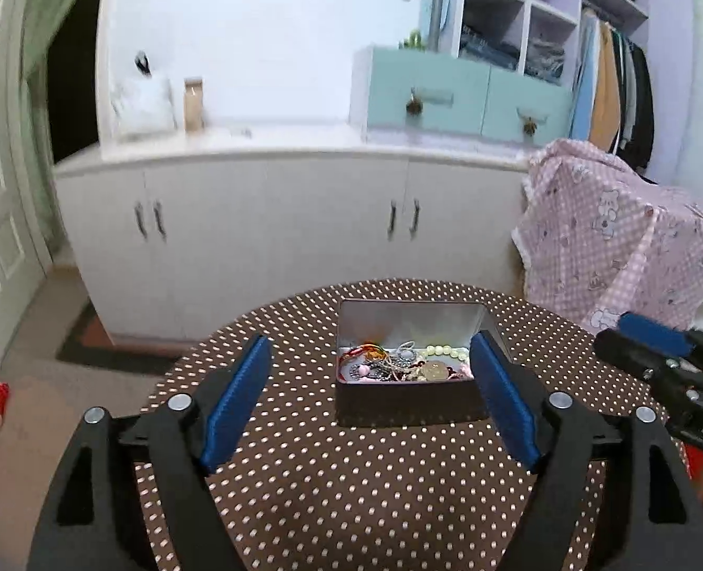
**Question:** What's the distance to the pink checked cloth seen at 626,243 from the camera position? I need it in inches. No need to be exact. Number only.
**Answer:** 22

**Question:** More than 4 inches between the camera and the round brown polka-dot table seen at 358,506?
**Answer:** yep

**Question:** Give me the range from the camera to the open dark metal tin seen at 411,403. I need it in inches. No need to be exact. Number only.
**Answer:** 9

**Question:** Tell me how far it is between the white cabinet seen at 290,222 and the pink checked cloth seen at 626,243. I need it in inches. No need to be exact. Number only.
**Answer:** 35

**Question:** Camera-wise, the white cabinet seen at 290,222 or the surface at 526,496, which is closer?
**Answer:** surface at 526,496

**Question:** Quick sanity check: the surface at 219,471 more than 4.6 inches out from the camera?
**Answer:** yep

**Question:** I'd like the distance from the camera to the surface at 489,508. I need it in inches. No need to be exact. Number only.
**Answer:** 7

